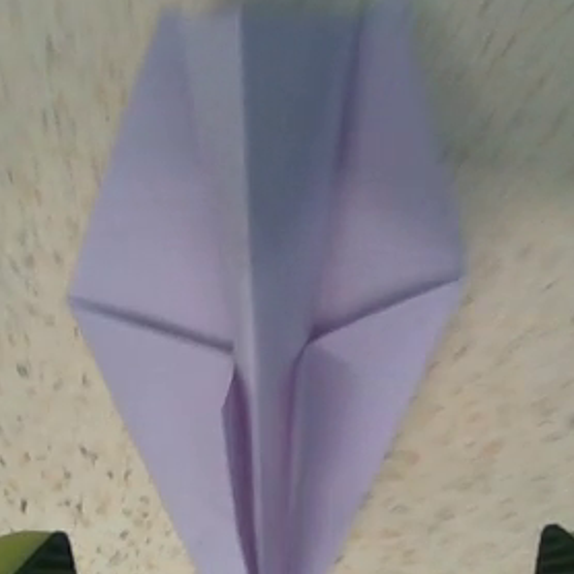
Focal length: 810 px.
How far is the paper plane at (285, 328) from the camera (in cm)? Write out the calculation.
Physical size ≈ 11.4 cm
Edge pixels: (80, 260), (422, 374)
Size in the image = √((422 - 80)² + (374 - 260)²) = 360 px
Distance = focal length × physical size / size in the image = 810 × 11.4 / 360 = 25.6 cm
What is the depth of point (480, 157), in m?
0.25
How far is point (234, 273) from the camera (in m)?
0.24
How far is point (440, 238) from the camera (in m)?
0.25
